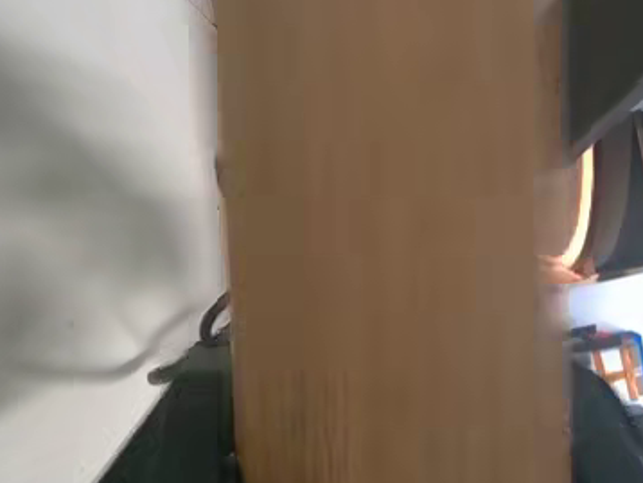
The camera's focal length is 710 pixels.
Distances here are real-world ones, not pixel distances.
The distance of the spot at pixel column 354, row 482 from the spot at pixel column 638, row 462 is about 2.6 centimetres.
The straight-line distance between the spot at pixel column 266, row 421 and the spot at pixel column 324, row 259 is 1.5 centimetres.
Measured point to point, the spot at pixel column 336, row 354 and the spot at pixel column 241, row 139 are 2.0 centimetres apart.
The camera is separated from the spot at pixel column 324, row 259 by 6.0 centimetres.
